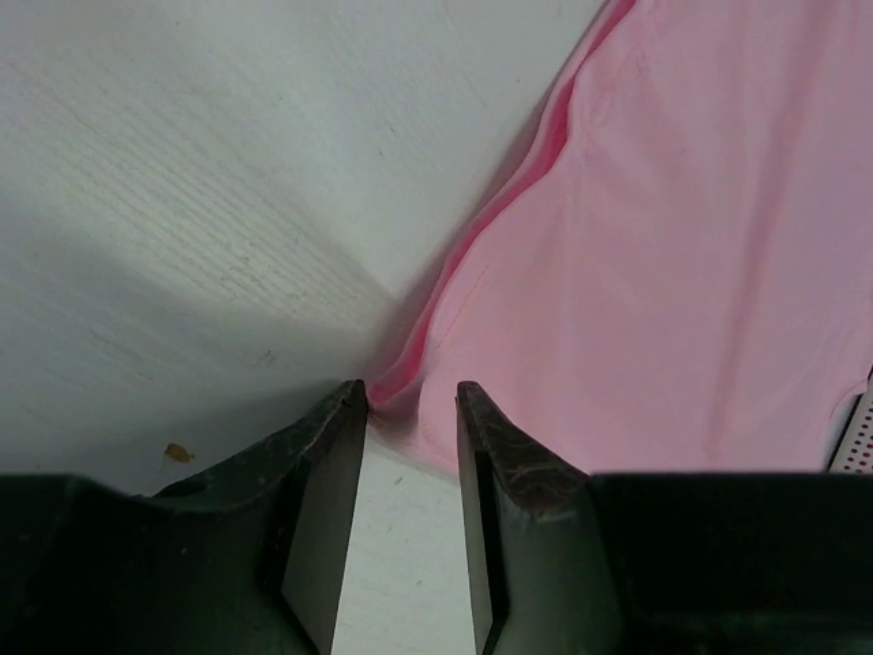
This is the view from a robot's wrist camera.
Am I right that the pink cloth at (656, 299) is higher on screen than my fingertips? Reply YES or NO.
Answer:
YES.
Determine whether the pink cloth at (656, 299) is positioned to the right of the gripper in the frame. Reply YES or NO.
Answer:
YES.
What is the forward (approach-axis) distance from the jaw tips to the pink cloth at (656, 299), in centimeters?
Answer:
9 centimeters more.
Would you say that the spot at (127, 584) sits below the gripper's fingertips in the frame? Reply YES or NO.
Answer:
YES.
